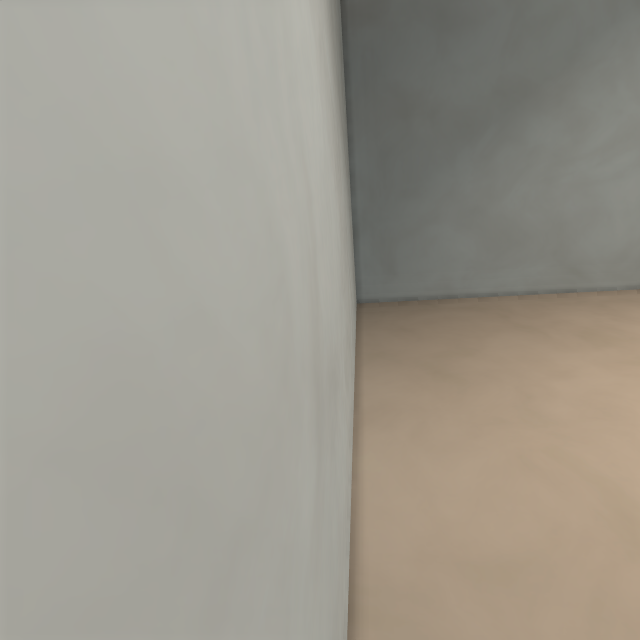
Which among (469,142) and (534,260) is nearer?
(469,142)

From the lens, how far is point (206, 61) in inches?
6.05

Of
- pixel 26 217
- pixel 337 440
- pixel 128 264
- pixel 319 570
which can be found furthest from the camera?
pixel 337 440

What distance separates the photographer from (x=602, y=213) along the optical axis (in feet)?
7.198

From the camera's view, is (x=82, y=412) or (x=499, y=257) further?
(x=499, y=257)

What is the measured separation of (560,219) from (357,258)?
1274 mm

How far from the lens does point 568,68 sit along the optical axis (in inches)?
77.12

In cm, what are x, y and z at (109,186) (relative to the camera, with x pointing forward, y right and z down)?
(9.1, -5.3, -3.4)

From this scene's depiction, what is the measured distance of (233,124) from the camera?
0.184m

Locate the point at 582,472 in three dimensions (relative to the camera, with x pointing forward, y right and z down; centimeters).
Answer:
(99.6, 72.8, 42.3)

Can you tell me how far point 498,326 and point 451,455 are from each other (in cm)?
111.4

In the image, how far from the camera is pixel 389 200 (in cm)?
229.4

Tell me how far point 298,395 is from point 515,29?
2519mm

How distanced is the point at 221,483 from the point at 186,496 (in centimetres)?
3.0

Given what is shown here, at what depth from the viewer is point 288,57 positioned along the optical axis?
345 millimetres

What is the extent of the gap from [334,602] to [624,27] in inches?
111.63

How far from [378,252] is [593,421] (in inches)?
60.99

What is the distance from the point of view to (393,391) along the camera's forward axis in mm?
1459

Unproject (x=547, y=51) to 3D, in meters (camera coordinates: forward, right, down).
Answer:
(1.942, 1.231, -1.453)

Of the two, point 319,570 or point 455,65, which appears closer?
point 319,570

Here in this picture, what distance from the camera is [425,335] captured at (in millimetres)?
1945

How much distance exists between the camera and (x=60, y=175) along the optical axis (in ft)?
0.249

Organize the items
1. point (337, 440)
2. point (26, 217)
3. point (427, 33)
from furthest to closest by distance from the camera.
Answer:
1. point (427, 33)
2. point (337, 440)
3. point (26, 217)
